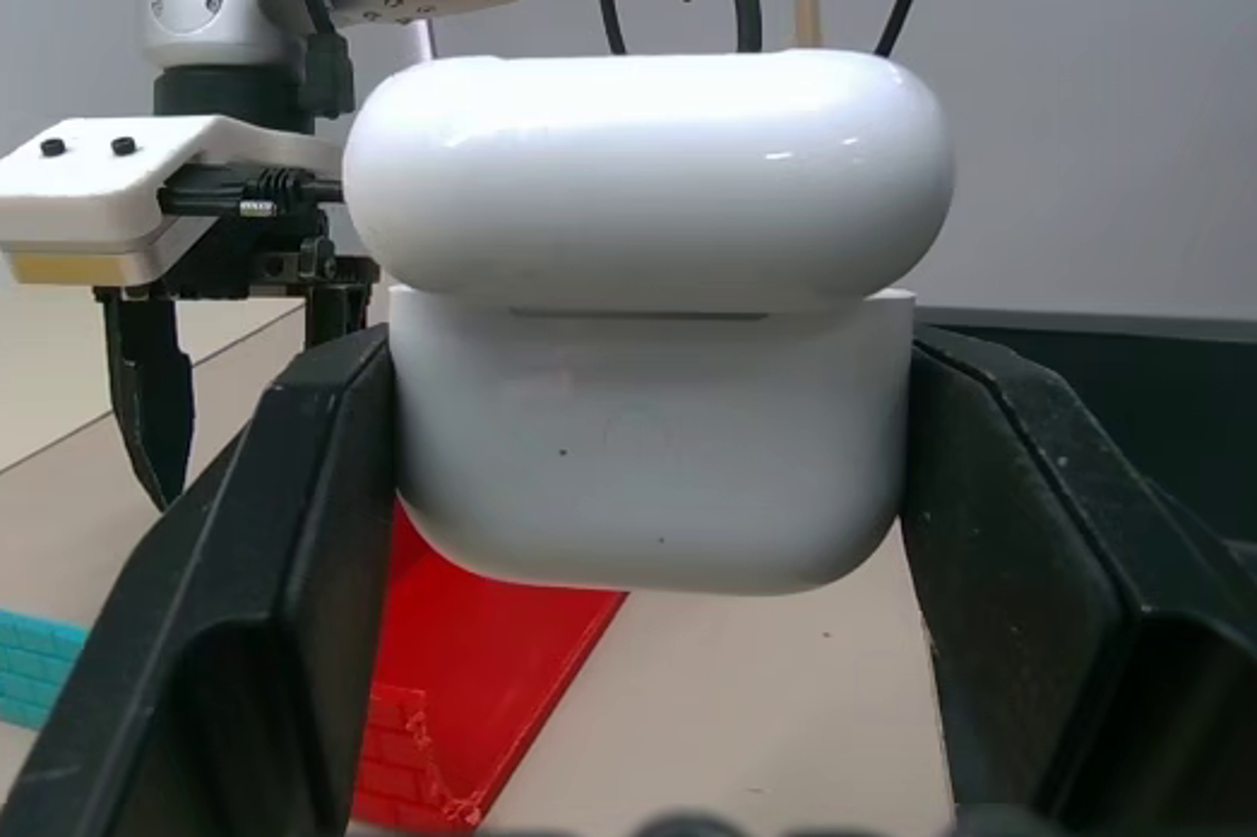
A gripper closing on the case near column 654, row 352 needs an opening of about 2 inches.
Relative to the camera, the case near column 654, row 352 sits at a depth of 3 inches.
